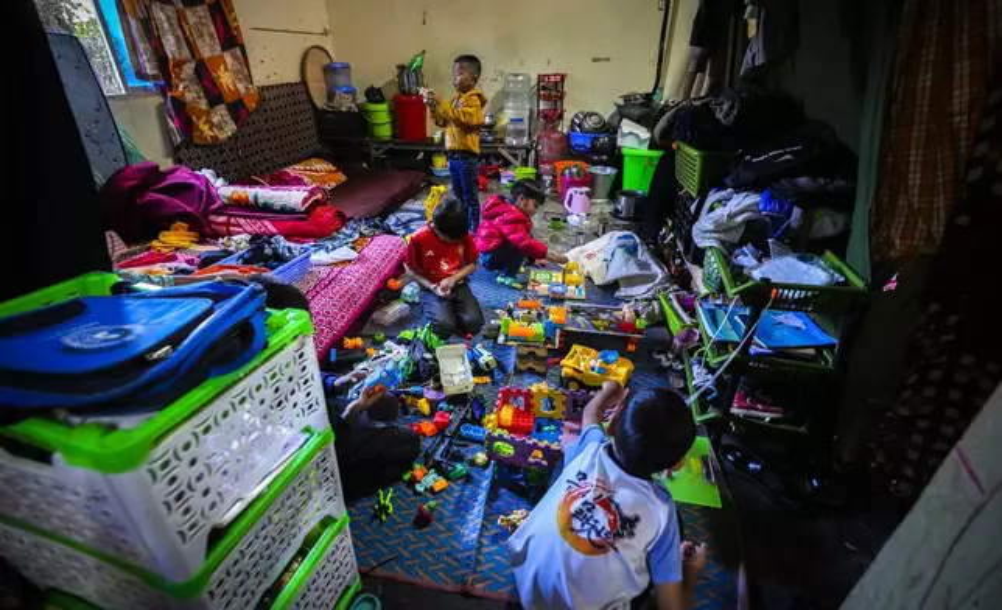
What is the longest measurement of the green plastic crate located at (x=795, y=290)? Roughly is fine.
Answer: 0.4 m
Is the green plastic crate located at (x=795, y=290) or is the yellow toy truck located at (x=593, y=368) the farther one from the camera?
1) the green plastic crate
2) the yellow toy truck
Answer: 2)
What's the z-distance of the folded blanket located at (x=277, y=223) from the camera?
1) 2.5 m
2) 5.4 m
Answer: 1)
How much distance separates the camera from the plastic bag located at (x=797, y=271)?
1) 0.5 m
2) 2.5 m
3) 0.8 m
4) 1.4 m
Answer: 4)
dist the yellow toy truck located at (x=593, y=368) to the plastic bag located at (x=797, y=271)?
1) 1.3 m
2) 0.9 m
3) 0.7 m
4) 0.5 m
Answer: 3)
